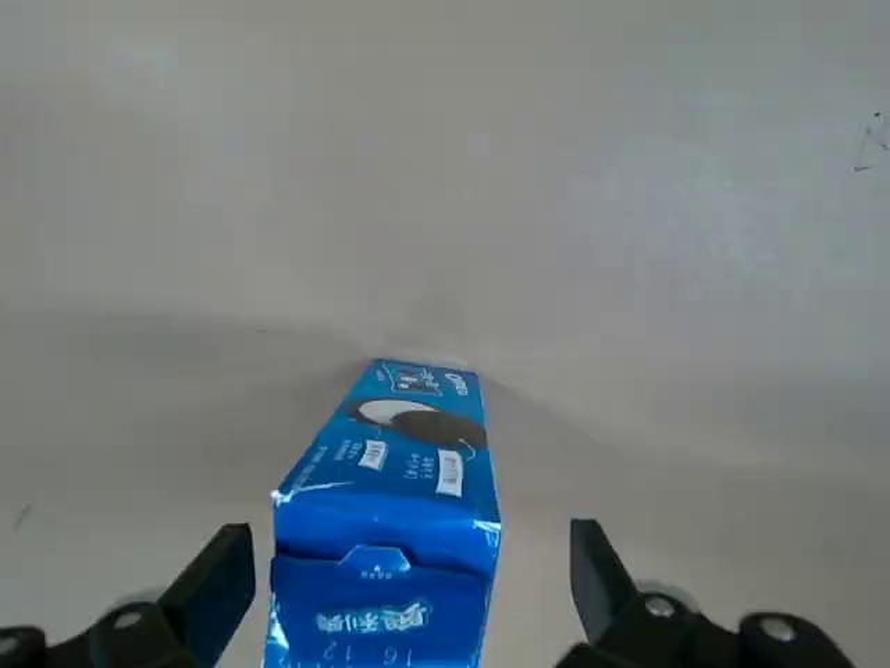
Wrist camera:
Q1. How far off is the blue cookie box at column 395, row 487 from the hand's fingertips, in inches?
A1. 0.6in

